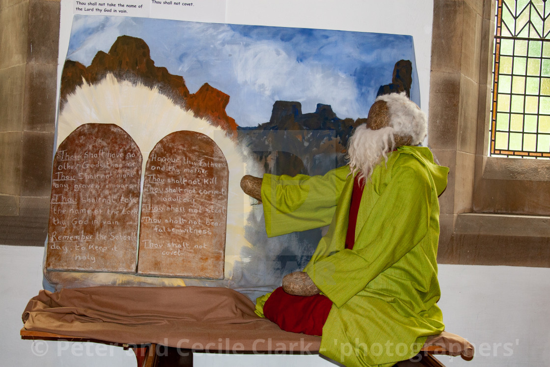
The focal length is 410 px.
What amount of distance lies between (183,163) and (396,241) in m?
1.39

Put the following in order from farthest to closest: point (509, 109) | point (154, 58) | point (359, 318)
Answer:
point (509, 109), point (154, 58), point (359, 318)

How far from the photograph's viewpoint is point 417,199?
2059 mm

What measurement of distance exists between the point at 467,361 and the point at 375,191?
1.72 m

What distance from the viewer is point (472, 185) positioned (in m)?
3.03

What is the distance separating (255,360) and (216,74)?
1.95 meters

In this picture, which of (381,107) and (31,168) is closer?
(381,107)

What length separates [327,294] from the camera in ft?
6.74

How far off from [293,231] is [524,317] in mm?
1850

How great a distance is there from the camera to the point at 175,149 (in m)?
2.64

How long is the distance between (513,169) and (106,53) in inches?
116

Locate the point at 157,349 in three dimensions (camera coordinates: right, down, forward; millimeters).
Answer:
(-613, 868, 2166)

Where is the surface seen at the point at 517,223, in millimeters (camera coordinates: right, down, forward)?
(1728, 287, 2947)

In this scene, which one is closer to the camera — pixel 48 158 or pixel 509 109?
pixel 48 158

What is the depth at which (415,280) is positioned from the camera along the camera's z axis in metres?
2.19

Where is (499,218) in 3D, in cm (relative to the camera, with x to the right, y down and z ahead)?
(159, 25, 293)

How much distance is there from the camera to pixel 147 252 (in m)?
2.60

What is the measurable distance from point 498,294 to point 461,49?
1.76 meters

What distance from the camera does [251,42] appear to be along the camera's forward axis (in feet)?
8.86

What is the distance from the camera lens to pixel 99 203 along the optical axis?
2.60 m

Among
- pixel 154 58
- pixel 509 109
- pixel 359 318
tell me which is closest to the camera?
pixel 359 318

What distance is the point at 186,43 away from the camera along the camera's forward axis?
2652 millimetres

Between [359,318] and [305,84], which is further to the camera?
[305,84]
